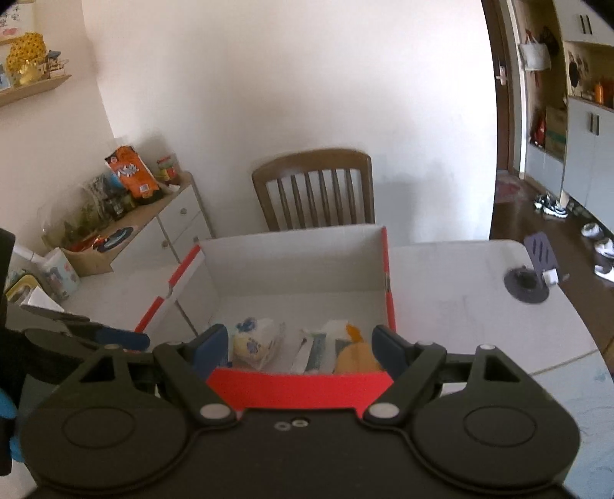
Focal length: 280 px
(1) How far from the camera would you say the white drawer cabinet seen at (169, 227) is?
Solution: around 37.1 in
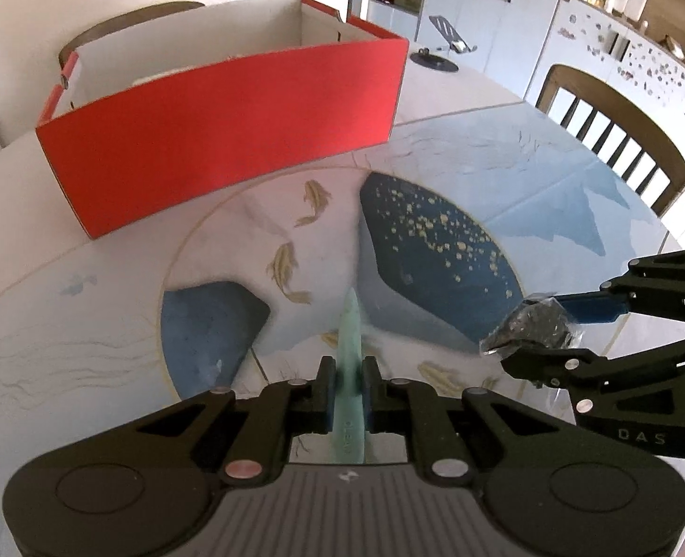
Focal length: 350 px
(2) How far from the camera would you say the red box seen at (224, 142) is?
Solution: around 8.9 in
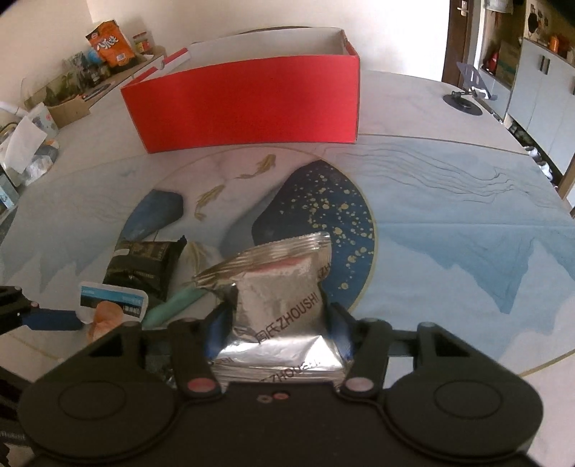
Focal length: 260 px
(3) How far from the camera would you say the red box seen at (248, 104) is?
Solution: around 10.0 in
